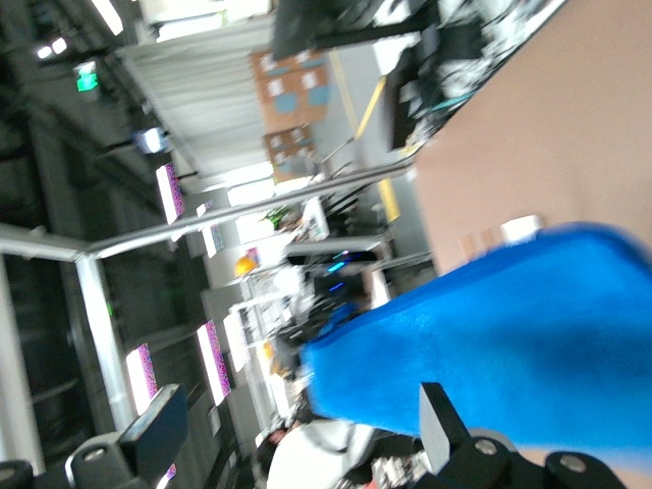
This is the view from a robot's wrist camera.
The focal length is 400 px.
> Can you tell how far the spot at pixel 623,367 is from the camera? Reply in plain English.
In this image, the depth of the spot at pixel 623,367 is roughly 0.168 m.
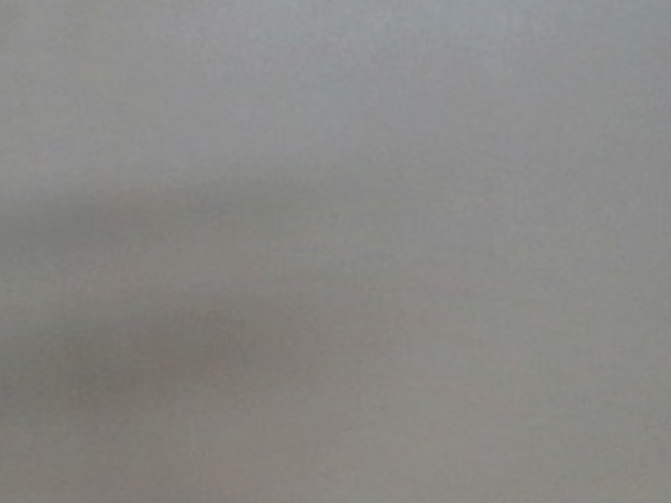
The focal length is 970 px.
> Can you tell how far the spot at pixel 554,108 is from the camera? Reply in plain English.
In this image, the depth of the spot at pixel 554,108 is roughly 0.617 m.
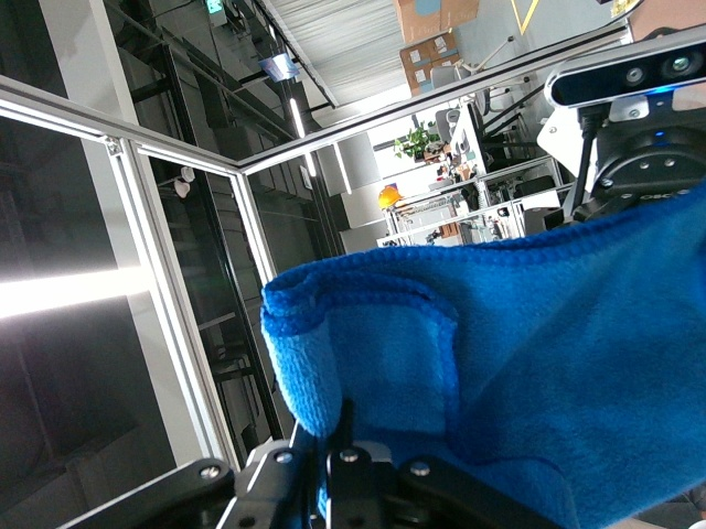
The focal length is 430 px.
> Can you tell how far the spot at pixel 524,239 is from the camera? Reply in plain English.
In this image, the depth of the spot at pixel 524,239 is roughly 0.143 m.
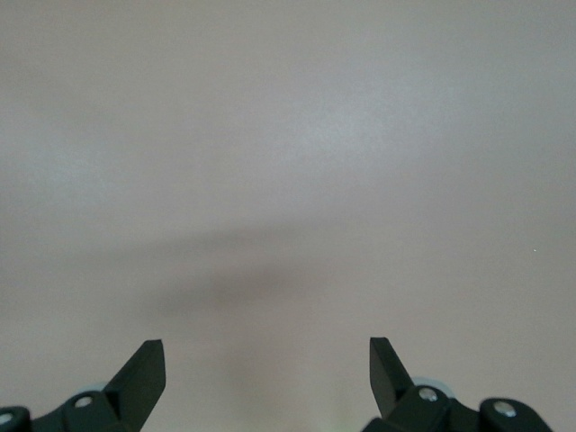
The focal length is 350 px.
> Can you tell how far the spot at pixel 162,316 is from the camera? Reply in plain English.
In this image, the depth of the spot at pixel 162,316 is roughly 0.648 m.
